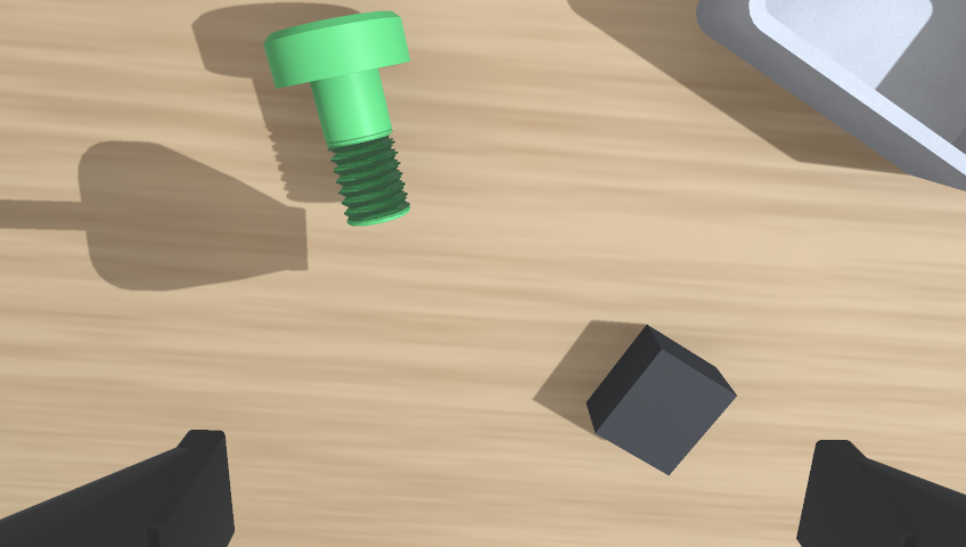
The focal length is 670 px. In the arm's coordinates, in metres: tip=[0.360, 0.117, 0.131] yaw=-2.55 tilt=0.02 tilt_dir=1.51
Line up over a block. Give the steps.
Block: at (658, 400)
Going straight down, the gripper lands at: (500, 267)
Error right in the picture ≈ 0.053 m
Error up in the picture ≈ -0.038 m
Picture right, in the arm's axes = (cos(yaw), sin(yaw)) = (cos(-2.55), sin(-2.55)) = (-0.830, -0.558)
Picture up, in the arm's axes = (-sin(yaw), cos(yaw)) = (0.558, -0.830)
Move = error right × picture right + error up × picture up = 0.053 × (-0.830, -0.558) + (-0.038) × (0.558, -0.830) = (-0.065, 0.002) m
Goal = tip + move = (0.360, 0.117) + (-0.065, 0.002) = (0.295, 0.119) m
Distance to move = √((-0.065)² + 0.002²) = 0.065 m
Lined up before the move (within 0.02 m)? 0.065 ≥ 0.02, so no
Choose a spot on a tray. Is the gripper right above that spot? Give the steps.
Tray: at (876, 51)
Going straight down, the gripper lands at: (500, 267)
Error right in the picture ≈ 0.110 m
Error up in the picture ≈ 0.072 m
Picture right, in the arm's axes = (cos(yaw), sin(yaw)) = (cos(-2.55), sin(-2.55)) = (-0.830, -0.558)
Picture up, in the arm's axes = (-sin(yaw), cos(yaw)) = (0.558, -0.830)
Move = error right × picture right + error up × picture up = 0.110 × (-0.830, -0.558) + 0.072 × (0.558, -0.830) = (-0.051, -0.121) m
Goal = tip + move = (0.360, 0.117) + (-0.051, -0.121) = (0.309, -0.004) m
Distance to move = √((-0.051)² + (-0.121)²) = 0.131 m
Lined up (within 0.02 m)? 0.131 ≥ 0.02, so no
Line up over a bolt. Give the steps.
Bolt: at (350, 103)
Going straight down, the gripper lands at: (500, 267)
Error right in the picture ≈ -0.044 m
Error up in the picture ≈ 0.055 m
Picture right, in the arm's axes = (cos(yaw), sin(yaw)) = (cos(-2.55), sin(-2.55)) = (-0.830, -0.558)
Picture up, in the arm's axes = (-sin(yaw), cos(yaw)) = (0.558, -0.830)
Move = error right × picture right + error up × picture up = -0.044 × (-0.830, -0.558) + 0.055 × (0.558, -0.830) = (0.067, -0.021) m
Goal = tip + move = (0.360, 0.117) + (0.067, -0.021) = (0.427, 0.096) m
Distance to move = √(0.067² + (-0.021)²) = 0.070 m
Lined up before the move (within 0.02 m)? 0.070 ≥ 0.02, so no
